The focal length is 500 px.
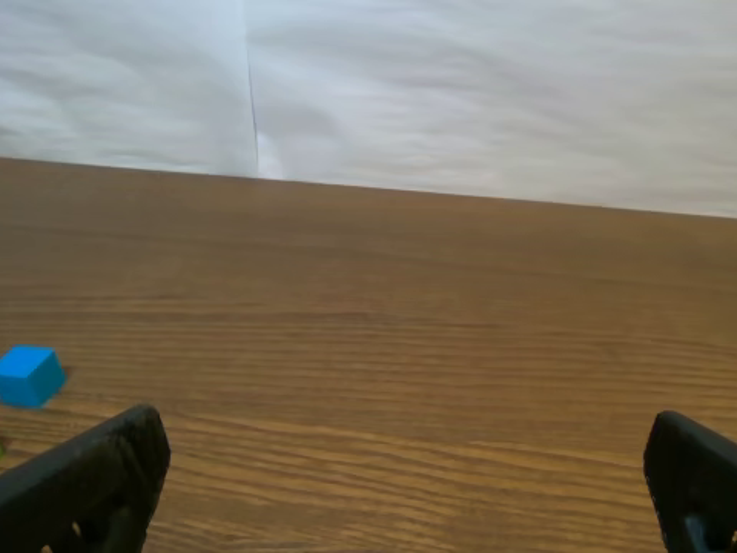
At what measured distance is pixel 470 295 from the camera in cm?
44.0

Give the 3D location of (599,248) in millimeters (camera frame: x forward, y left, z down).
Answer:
(519, -246, -30)

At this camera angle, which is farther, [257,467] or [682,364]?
[682,364]

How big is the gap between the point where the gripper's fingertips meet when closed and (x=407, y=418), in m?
0.229

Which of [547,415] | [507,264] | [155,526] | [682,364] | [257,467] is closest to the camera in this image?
[155,526]

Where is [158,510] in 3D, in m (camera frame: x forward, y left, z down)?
(0.265, 0.108, 0.121)

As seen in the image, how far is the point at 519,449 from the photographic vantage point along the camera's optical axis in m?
0.299

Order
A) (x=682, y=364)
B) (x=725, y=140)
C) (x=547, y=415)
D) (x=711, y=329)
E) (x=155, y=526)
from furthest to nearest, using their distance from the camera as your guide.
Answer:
1. (x=725, y=140)
2. (x=711, y=329)
3. (x=682, y=364)
4. (x=547, y=415)
5. (x=155, y=526)

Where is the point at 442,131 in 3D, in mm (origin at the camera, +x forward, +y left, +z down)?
(592, -89, -172)

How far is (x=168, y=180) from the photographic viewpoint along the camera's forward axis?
64.6cm

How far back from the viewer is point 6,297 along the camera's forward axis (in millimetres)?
431

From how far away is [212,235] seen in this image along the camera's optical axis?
20.78 inches

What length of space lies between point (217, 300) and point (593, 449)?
308 mm

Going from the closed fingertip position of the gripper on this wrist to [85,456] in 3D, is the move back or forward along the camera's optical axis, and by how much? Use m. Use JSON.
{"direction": "back", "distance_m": 0.018}

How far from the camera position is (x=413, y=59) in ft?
1.817

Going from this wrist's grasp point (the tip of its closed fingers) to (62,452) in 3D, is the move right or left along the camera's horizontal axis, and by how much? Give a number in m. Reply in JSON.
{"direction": "left", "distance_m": 0.054}

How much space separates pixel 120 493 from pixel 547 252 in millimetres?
481

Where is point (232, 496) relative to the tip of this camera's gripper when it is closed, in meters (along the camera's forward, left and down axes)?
(0.174, 0.080, 0.087)

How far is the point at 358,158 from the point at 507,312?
0.303 metres

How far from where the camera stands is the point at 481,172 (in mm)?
612

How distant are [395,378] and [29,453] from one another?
221 mm

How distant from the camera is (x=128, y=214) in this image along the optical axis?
56.5 centimetres

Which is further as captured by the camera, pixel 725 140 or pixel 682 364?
pixel 725 140

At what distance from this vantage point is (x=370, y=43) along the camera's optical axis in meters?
0.554

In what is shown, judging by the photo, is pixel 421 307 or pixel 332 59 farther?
pixel 332 59

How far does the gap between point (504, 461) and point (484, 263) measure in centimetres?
23.4

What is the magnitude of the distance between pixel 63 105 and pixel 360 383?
56.0 cm
